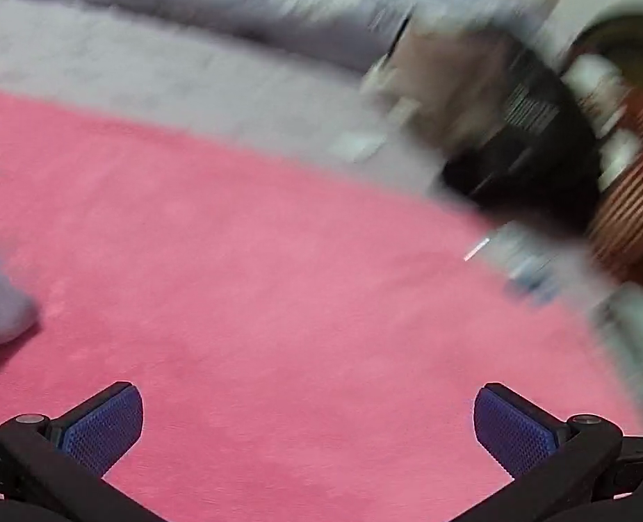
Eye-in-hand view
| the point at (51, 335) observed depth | 22 centimeters. |
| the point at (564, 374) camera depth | 36 centimeters. |
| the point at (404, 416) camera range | 27 centimeters. |
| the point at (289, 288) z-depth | 33 centimeters. |
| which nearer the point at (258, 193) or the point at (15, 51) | The point at (258, 193). |
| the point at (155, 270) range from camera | 30 centimeters. |
